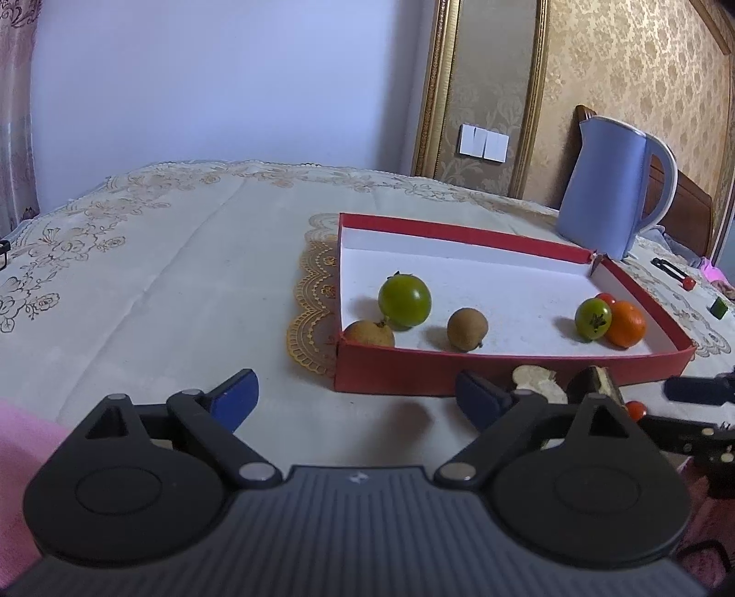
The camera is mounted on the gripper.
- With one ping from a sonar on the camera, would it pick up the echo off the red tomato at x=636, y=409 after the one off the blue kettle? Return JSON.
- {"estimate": "no"}
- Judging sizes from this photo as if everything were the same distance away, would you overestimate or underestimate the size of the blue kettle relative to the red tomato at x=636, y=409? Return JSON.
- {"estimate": "underestimate"}
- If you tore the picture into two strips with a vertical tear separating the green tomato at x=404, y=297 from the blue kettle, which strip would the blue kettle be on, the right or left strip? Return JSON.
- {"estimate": "right"}
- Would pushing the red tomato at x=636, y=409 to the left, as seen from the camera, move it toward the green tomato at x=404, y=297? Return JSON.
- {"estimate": "yes"}
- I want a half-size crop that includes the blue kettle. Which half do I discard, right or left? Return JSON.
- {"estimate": "left"}
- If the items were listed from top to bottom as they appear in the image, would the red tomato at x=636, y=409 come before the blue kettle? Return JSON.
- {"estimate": "no"}
